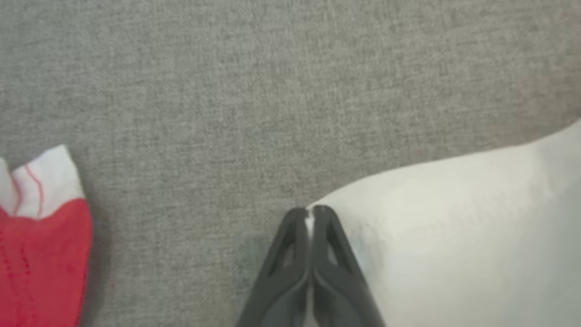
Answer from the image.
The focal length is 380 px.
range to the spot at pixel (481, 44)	0.107 meters
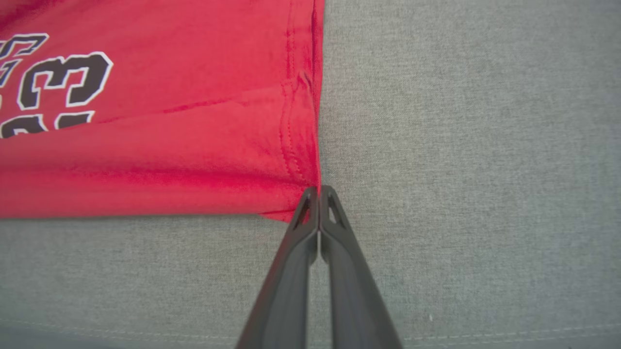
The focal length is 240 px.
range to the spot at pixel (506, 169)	0.136 meters
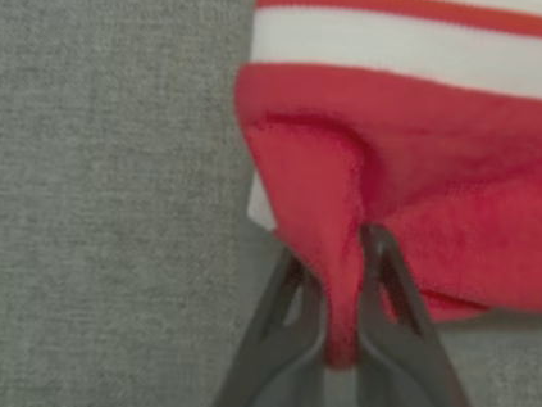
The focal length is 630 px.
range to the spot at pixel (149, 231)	0.128 meters
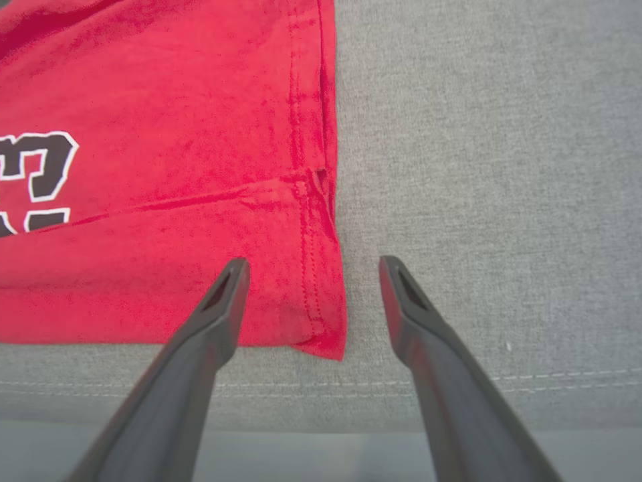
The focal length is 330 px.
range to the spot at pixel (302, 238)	0.152 meters
